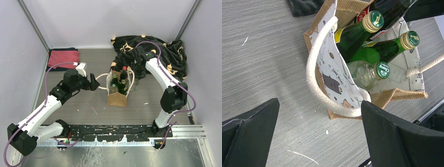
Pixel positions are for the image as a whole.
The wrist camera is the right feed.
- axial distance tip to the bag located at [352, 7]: 187mm.
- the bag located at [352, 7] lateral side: Right.
